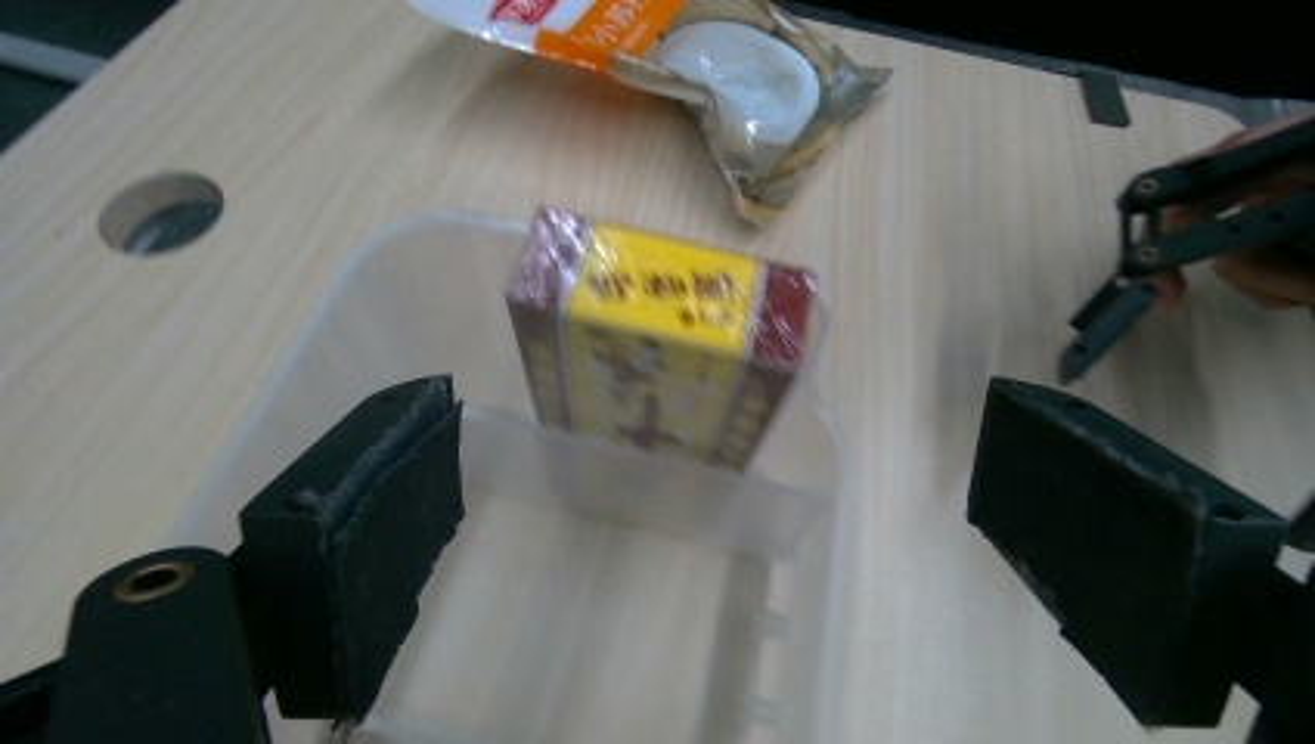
- What's the distance to the yellow-and-red box from the camera position? Report lengths in centimeters.
- 13.0 cm, roughly.
- Does the yellow-and-red box stretch wider than 7.4 cm?
- no
